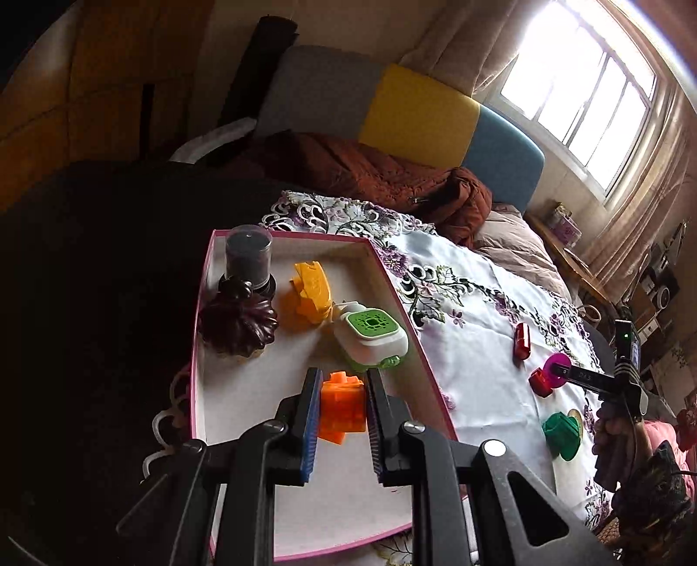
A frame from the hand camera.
quick check: the dark fluted mould located at <238, 319> or the pink-rimmed box located at <416, 349> closer to cam?
the dark fluted mould
What's the range from the camera to the spot at <439, 304>? Answer in cm.
33.6 centimeters
What depth does the camera see the orange block toy located at <341, 407> at? Answer in cm.
10.1 centimeters
does the spot at <154, 362> sit closer to the lens than the spot at <473, 406> does
(Y/N)
Y
Need to know the nearer one: the spot at <554, 198> or the spot at <233, 375>.
the spot at <233, 375>
